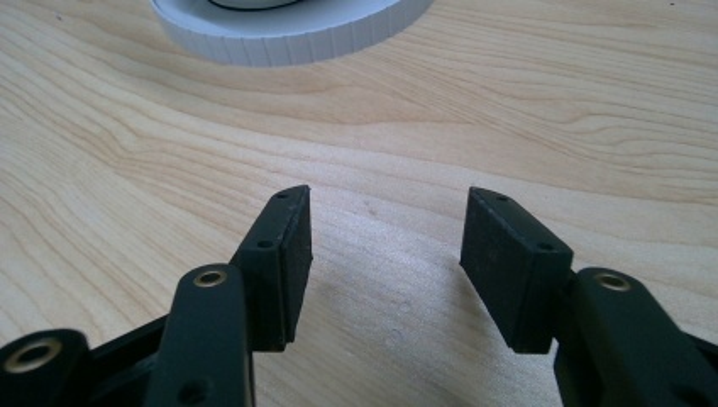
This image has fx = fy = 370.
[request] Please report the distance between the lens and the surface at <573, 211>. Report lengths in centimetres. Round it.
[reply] about 12 cm
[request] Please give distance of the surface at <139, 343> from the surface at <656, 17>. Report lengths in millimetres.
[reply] about 239 mm
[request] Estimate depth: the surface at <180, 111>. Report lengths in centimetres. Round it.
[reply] about 16 cm
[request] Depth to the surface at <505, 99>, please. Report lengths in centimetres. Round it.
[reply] about 15 cm
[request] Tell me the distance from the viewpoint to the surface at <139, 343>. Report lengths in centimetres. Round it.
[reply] about 6 cm
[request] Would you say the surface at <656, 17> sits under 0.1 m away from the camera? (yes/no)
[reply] no
